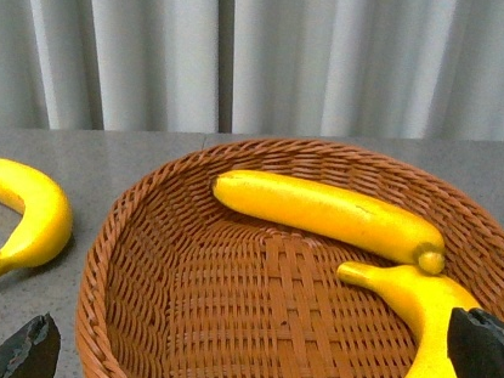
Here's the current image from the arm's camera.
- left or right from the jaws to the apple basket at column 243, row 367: right
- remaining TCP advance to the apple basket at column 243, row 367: 0.123 m
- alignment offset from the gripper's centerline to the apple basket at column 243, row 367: 0.017 m right / 0.147 m down
